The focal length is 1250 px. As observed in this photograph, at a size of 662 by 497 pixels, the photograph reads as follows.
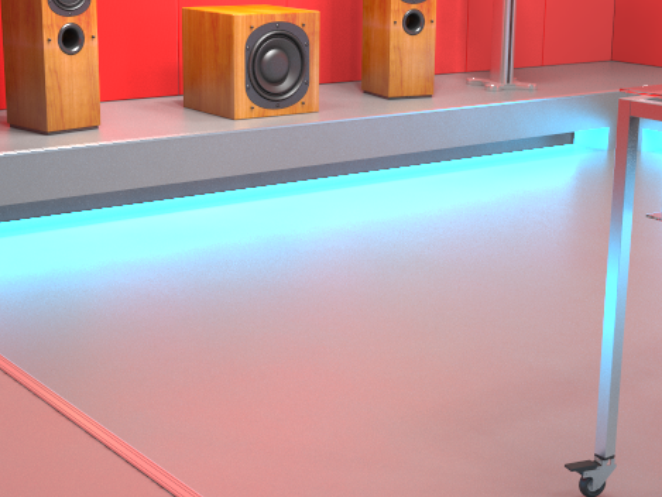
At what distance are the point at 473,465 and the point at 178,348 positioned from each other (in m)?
0.85

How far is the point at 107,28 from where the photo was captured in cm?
463

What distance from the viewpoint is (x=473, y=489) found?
6.99ft

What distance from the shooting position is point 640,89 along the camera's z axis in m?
1.92

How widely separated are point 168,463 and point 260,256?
1389 mm

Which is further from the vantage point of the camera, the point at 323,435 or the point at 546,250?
the point at 546,250

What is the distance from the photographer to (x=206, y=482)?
215cm

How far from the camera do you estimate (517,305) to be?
10.3ft

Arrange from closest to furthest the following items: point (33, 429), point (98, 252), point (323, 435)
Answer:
point (33, 429) → point (323, 435) → point (98, 252)

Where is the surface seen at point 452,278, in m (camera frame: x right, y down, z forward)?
(0.33, 0.08, 3.36)

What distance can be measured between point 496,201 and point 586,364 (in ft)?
5.30

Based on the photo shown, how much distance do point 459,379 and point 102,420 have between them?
0.74 metres

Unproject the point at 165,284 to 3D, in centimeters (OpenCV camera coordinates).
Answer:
(-43, 9, 328)

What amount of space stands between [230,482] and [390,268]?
1383 millimetres

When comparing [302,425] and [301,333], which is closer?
[302,425]

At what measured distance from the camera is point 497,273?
3.42 m

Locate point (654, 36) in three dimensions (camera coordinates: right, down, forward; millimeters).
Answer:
(1582, -1040, 6063)

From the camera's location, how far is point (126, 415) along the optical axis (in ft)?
7.98

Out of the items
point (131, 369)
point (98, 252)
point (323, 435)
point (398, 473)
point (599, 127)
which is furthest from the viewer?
point (599, 127)

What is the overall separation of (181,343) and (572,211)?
1774mm

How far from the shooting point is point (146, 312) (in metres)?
3.05

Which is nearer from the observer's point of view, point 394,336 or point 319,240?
point 394,336

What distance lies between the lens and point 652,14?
6051 millimetres
